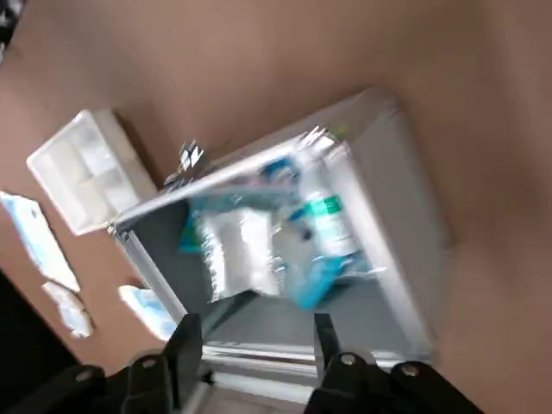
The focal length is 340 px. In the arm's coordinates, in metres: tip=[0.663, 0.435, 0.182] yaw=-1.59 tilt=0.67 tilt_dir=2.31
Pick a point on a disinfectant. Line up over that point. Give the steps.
Disinfectant: pixel (332, 223)
Going straight down, the gripper lands at: (371, 175)
Gap right in the picture ≈ -0.012 m
Gap up in the picture ≈ -0.020 m
Picture right, in the arm's axes = (cos(yaw), sin(yaw)) = (cos(-1.59), sin(-1.59)) = (-0.019, -1.000)
Picture up, in the arm's axes = (-sin(yaw), cos(yaw)) = (1.000, -0.019)
Move = gap right * picture right + gap up * picture up = -0.012 * (-0.019, -1.000) + (-0.020) * (1.000, -0.019) = (-0.020, 0.012) m
New position = tip + move = (0.663, 0.435) + (-0.020, 0.012) = (0.643, 0.447) m
Length of the move = sqrt((-0.020)^2 + 0.012^2) = 0.023 m
Already lined up (within 0.02 m)? 0.023 >= 0.02, so no
